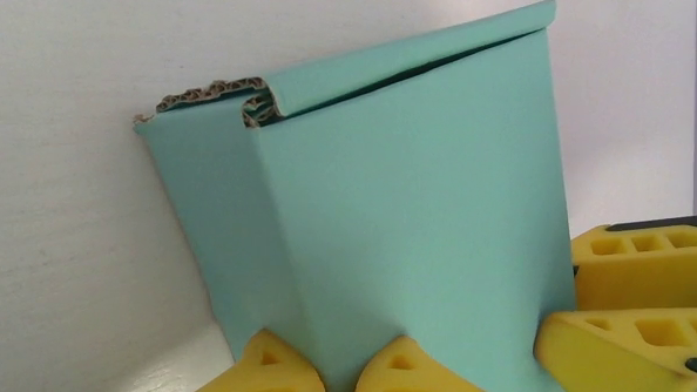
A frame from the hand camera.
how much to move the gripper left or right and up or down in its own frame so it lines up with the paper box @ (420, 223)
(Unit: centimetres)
right: 1.6 cm, up: 3.0 cm
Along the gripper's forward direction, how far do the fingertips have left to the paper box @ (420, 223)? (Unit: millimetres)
8 mm
